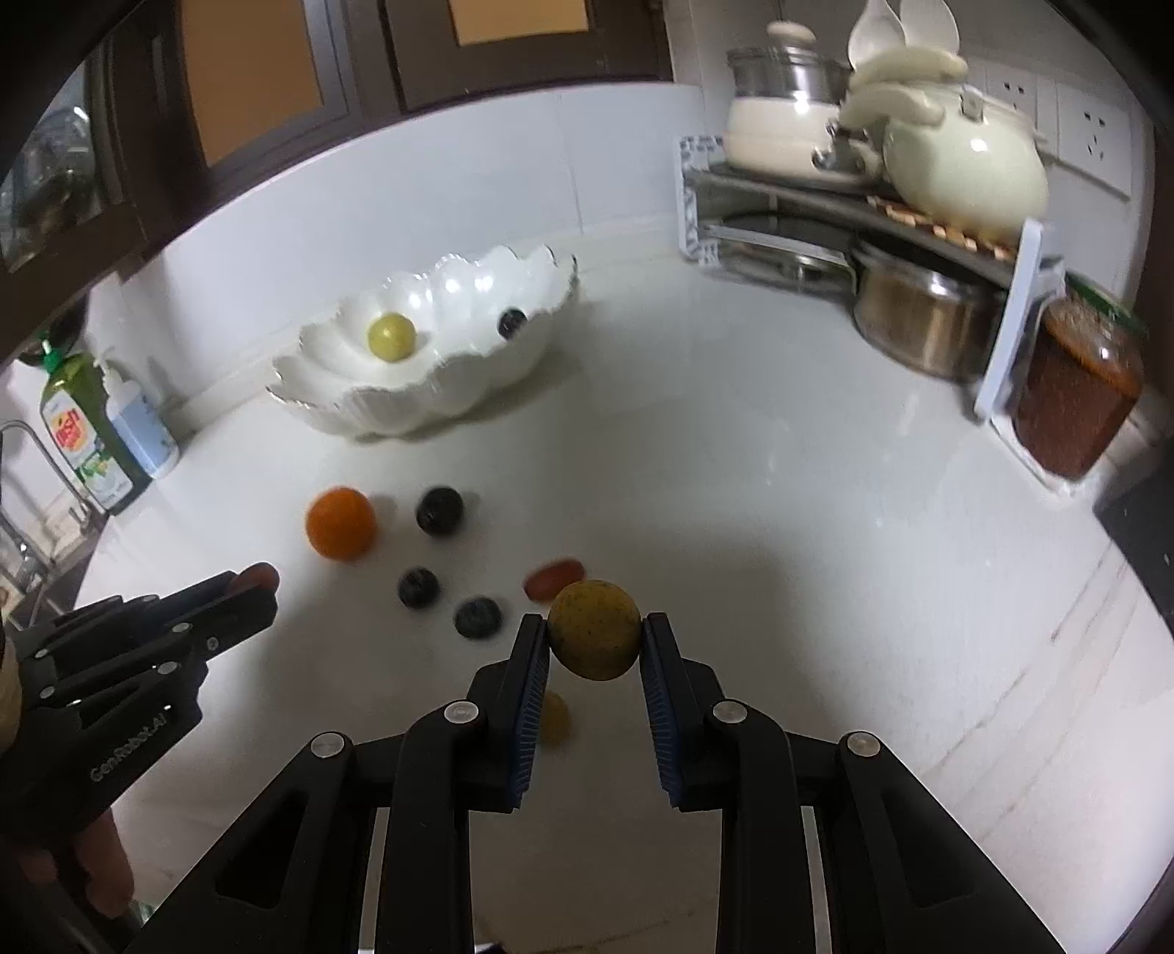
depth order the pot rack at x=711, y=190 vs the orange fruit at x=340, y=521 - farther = pot rack
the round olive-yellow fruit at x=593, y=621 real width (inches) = 1
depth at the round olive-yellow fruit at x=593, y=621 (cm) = 11
